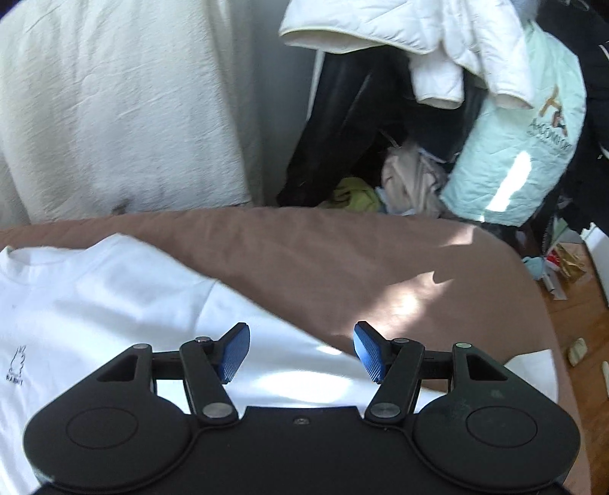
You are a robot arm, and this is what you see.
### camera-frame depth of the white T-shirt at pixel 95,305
21.5 centimeters

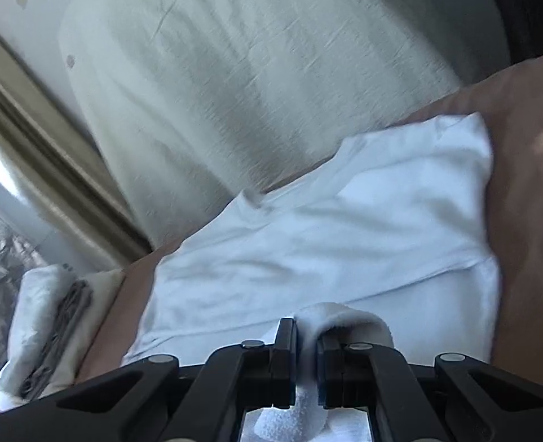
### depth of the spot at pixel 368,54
61.2 centimeters

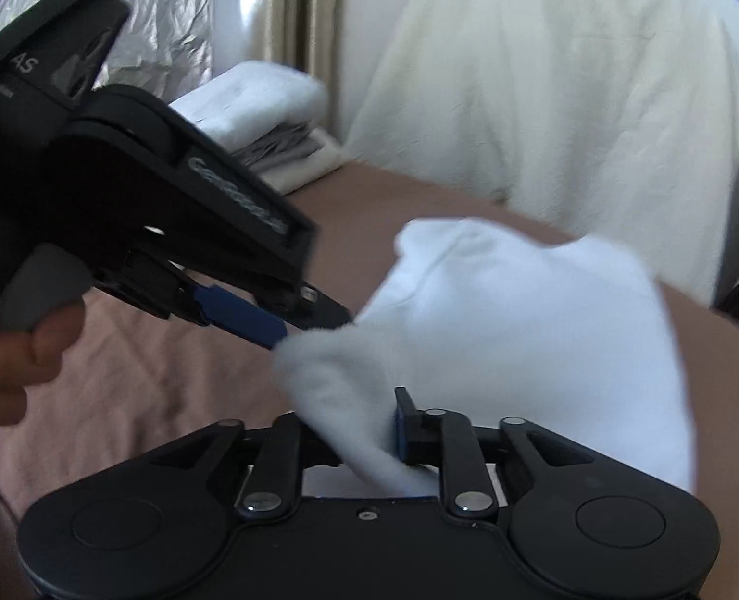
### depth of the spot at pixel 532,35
42.5 centimeters

